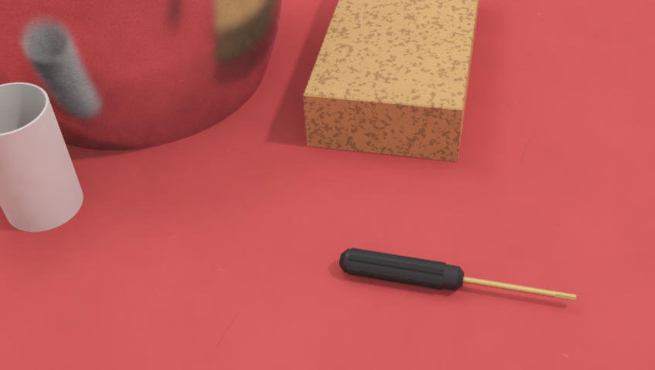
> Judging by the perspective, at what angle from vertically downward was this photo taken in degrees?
46
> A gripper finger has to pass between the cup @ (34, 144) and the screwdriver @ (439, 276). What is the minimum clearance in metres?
0.161
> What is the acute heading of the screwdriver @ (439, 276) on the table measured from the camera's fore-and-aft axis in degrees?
73
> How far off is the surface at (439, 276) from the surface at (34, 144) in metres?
0.221
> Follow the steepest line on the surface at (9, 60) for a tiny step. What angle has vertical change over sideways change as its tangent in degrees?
87
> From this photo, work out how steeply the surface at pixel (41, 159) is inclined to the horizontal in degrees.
90
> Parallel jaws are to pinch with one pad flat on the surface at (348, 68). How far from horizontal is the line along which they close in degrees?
90
